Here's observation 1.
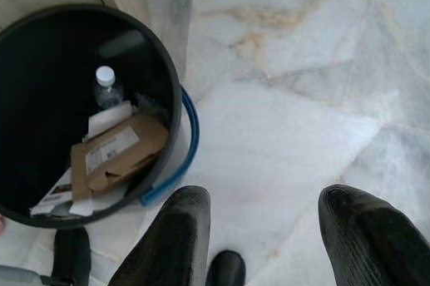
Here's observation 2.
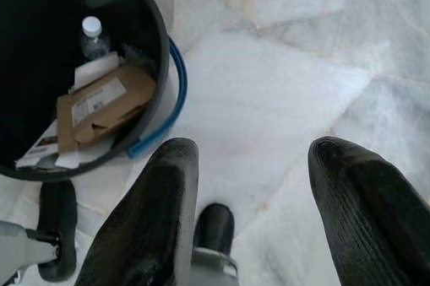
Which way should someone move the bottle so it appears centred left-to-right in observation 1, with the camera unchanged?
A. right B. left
A.
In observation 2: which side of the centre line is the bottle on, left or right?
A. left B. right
A.
